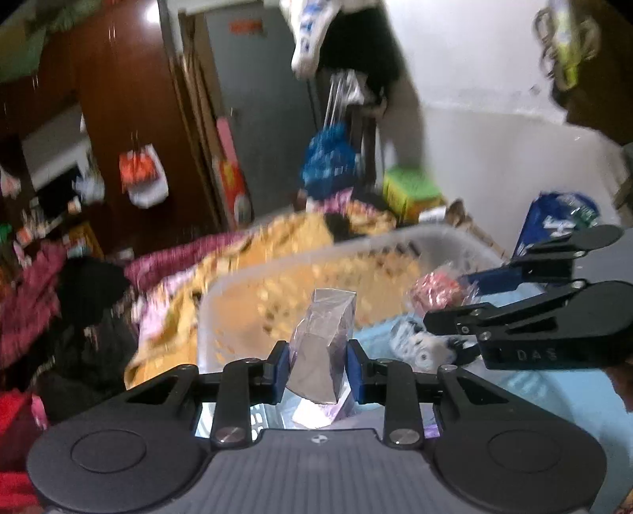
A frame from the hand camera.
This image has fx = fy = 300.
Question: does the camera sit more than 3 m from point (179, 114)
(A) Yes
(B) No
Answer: B

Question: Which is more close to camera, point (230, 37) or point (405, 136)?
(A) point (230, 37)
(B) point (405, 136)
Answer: B

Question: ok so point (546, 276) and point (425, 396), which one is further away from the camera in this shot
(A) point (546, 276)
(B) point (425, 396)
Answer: A

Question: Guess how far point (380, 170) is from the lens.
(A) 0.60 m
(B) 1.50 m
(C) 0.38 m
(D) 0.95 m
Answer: B

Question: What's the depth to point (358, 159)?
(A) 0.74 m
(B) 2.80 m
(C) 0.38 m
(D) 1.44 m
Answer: D

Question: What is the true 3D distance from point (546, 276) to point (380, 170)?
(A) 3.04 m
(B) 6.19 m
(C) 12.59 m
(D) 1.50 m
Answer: D

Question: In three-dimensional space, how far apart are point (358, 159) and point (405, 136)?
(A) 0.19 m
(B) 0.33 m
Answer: B

